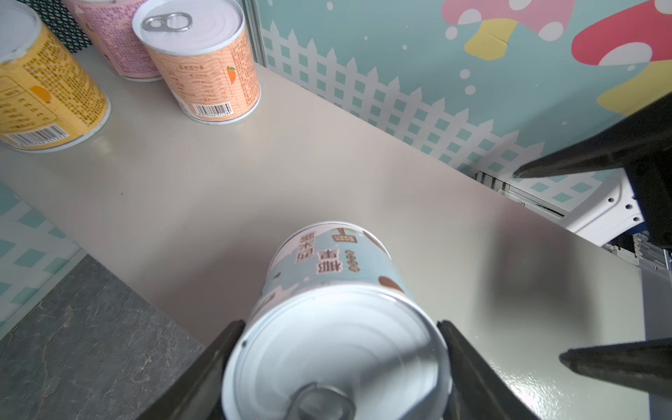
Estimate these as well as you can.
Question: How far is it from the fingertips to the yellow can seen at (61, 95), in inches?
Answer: 9.5 in.

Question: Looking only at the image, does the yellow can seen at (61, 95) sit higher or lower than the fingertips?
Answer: Higher.

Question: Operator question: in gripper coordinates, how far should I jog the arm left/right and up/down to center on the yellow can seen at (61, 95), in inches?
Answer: Left by 7.7 in / up by 3.0 in.

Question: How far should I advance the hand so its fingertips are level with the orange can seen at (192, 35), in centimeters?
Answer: 13.9 cm.

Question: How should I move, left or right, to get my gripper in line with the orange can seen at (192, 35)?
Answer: Left.

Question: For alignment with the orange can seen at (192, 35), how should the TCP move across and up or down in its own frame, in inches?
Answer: Left by 4.1 in / up by 4.4 in.

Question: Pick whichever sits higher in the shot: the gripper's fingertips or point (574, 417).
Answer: The gripper's fingertips.

